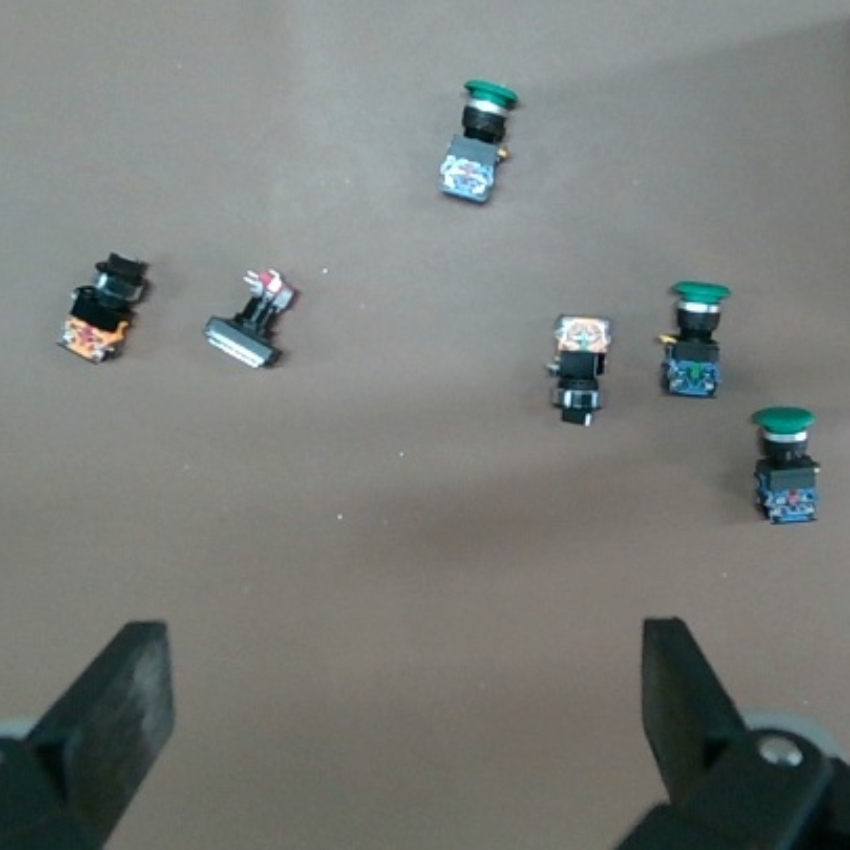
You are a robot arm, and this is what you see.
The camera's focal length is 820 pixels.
* **fingertips to the green cap at 481,89:** right: 31 mm, up: 188 mm and forward: 403 mm
